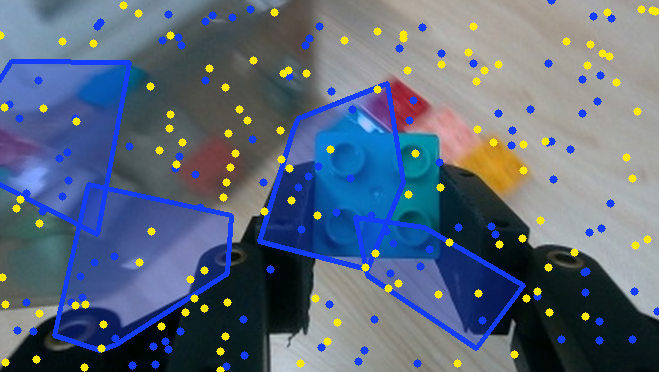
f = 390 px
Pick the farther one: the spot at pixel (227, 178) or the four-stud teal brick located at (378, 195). The spot at pixel (227, 178).
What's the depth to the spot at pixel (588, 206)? 8.8 in.
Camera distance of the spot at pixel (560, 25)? 10.5 in.
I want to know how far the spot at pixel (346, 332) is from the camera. 8.3 in.
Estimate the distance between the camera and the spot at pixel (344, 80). 10.5 in.
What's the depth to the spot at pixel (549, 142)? 9.4 in.
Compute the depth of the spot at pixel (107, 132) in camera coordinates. 4.9 in.
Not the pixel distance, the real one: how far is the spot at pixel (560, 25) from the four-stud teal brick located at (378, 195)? 9.9 in.
